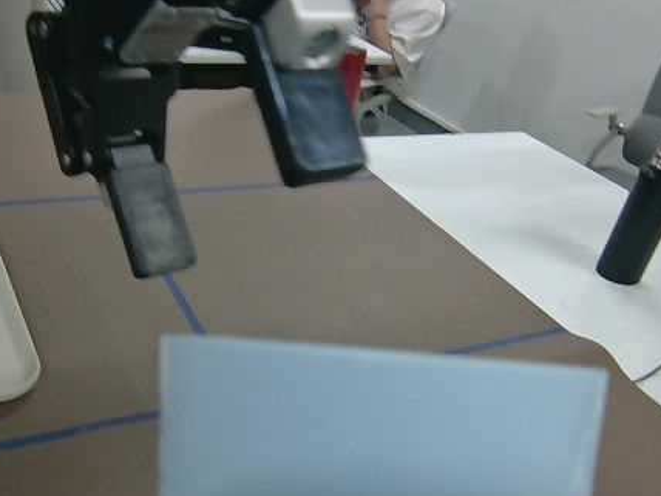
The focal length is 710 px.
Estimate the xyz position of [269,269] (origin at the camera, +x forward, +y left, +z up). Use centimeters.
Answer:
(82.2, 7.1, -2.5)

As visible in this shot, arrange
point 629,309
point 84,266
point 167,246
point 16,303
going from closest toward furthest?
point 167,246
point 16,303
point 84,266
point 629,309

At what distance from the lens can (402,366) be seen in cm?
10.6

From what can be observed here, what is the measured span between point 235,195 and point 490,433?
88.2 centimetres

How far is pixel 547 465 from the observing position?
11.5 cm

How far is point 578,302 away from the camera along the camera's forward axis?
3.590 ft

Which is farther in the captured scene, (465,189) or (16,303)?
(465,189)

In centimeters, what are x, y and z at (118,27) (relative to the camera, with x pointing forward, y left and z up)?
(28.2, 8.4, 8.7)

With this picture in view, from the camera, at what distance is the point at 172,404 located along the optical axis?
0.11 m

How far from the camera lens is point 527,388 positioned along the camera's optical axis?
0.370ft

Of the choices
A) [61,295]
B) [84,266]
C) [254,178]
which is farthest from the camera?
[254,178]

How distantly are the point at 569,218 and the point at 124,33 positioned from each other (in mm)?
1199

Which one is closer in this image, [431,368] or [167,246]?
[431,368]

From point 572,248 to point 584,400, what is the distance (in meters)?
1.19

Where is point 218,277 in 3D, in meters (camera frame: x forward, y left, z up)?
(0.786, 0.124, -0.033)

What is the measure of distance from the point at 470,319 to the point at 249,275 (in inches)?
9.88

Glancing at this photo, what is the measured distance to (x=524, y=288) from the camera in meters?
1.10

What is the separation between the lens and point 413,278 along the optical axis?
85.9cm

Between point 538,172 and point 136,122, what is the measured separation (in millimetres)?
1342

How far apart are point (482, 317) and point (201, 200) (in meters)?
0.39

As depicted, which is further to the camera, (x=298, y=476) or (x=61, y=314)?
(x=61, y=314)

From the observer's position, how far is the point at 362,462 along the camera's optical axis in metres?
0.11

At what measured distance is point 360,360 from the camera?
0.346 ft
